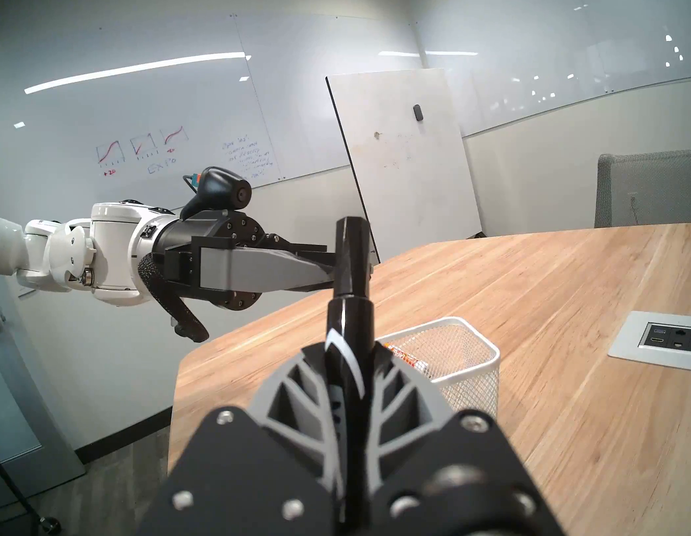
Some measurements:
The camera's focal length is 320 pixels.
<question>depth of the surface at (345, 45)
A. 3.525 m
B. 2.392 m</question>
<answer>B</answer>
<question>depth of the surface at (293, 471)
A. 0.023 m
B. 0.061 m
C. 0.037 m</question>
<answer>B</answer>
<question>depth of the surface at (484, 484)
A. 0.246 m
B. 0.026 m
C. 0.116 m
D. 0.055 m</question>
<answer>D</answer>
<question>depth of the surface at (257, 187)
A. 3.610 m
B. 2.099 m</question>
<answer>B</answer>
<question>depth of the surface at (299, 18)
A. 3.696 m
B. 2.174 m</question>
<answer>B</answer>
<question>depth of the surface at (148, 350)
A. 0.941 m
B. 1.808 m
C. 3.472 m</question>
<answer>B</answer>
